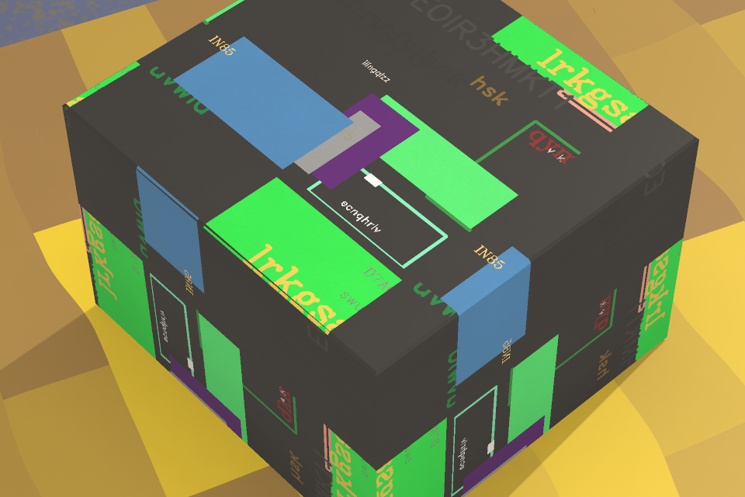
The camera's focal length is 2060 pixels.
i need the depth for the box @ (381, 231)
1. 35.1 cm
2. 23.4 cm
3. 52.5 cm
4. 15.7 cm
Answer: 3. 52.5 cm
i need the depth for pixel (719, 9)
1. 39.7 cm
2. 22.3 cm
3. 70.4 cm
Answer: 3. 70.4 cm
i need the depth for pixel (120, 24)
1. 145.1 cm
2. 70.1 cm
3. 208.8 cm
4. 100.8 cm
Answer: 2. 70.1 cm
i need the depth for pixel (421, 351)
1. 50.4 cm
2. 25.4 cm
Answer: 1. 50.4 cm
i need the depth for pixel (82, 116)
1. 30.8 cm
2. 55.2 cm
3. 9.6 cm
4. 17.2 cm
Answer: 2. 55.2 cm
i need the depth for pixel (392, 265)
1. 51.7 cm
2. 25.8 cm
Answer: 1. 51.7 cm
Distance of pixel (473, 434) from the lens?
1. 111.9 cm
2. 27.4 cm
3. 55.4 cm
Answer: 3. 55.4 cm
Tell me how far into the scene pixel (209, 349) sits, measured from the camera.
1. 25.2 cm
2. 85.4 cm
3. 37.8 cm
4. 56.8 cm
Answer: 4. 56.8 cm
